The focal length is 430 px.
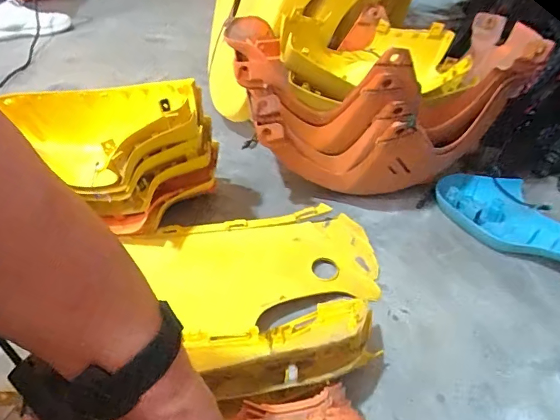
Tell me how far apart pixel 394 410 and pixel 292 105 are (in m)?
0.452

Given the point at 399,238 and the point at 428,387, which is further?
the point at 399,238

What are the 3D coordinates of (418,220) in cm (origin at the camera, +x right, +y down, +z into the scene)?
(24.2, 1.8, 75.0)

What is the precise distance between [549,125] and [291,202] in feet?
1.648

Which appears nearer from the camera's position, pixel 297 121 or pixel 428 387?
pixel 428 387

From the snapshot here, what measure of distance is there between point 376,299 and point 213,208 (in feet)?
1.160

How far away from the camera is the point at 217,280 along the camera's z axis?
2.136ft

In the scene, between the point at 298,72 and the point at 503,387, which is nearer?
the point at 503,387

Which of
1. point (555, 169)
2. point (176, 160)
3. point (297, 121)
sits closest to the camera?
point (176, 160)

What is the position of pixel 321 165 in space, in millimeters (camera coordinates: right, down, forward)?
(70, -76, 731)

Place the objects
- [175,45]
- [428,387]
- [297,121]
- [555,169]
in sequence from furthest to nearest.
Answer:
[175,45]
[555,169]
[297,121]
[428,387]

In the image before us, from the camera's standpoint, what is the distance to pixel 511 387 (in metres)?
0.540

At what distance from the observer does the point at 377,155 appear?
2.217 ft

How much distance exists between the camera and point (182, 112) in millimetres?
557

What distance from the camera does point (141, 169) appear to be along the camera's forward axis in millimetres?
618

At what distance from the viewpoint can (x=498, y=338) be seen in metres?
0.586

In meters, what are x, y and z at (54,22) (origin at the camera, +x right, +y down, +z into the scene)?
(-0.725, -0.602, 1.380)

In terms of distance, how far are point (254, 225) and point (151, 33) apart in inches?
39.75

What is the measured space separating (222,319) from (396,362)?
244mm

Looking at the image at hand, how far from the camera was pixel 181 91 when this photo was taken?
59.2 cm

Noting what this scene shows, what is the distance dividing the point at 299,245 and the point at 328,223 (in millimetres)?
63

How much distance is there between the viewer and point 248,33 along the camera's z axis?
0.696 meters

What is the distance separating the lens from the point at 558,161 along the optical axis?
795 mm
